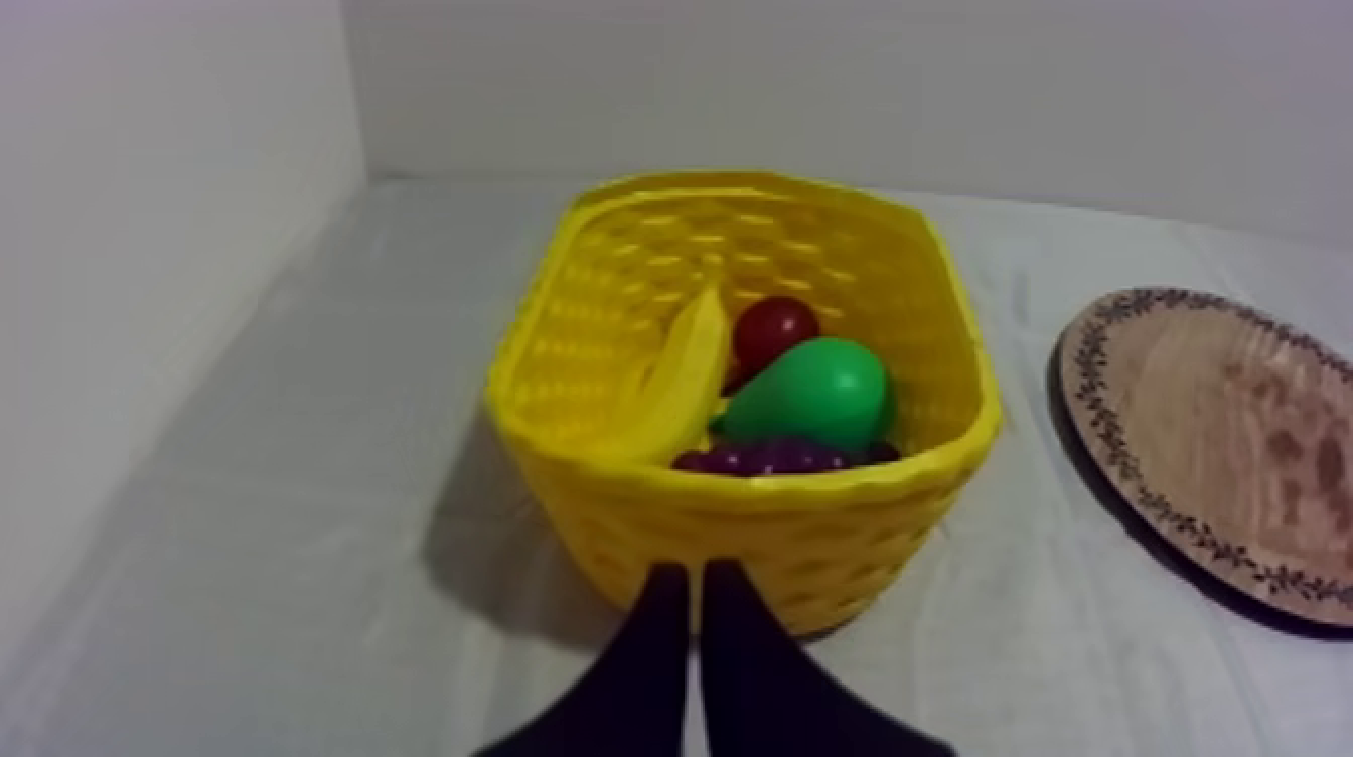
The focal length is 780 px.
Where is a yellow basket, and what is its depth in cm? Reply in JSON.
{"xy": [768, 232], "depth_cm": 41.1}
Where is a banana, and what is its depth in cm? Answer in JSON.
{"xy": [655, 431], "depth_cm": 35.8}
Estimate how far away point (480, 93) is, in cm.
62.5
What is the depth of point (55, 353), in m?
0.308
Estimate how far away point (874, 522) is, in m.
0.238
